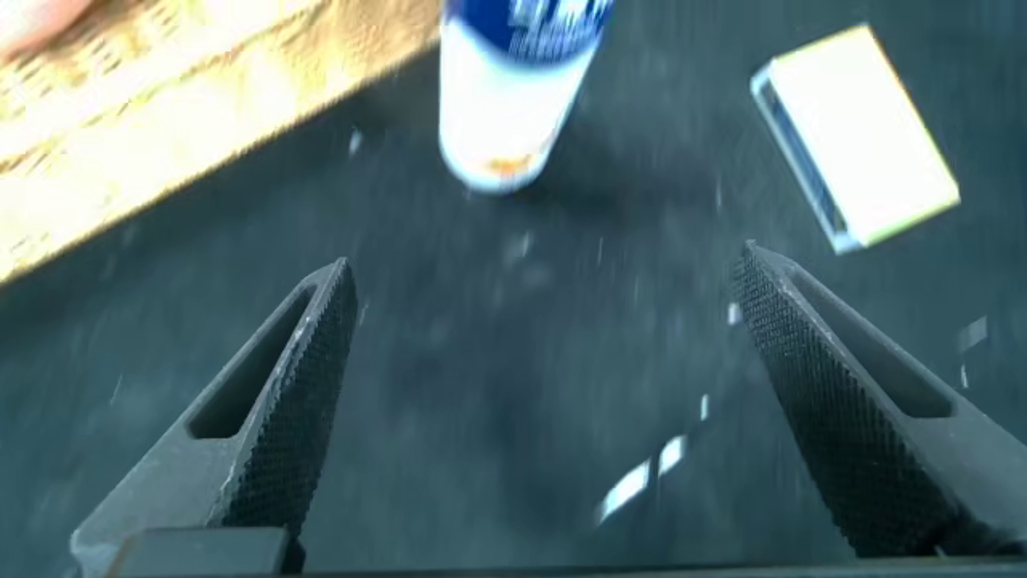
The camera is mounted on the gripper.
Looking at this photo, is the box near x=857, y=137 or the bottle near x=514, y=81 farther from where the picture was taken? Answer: the box
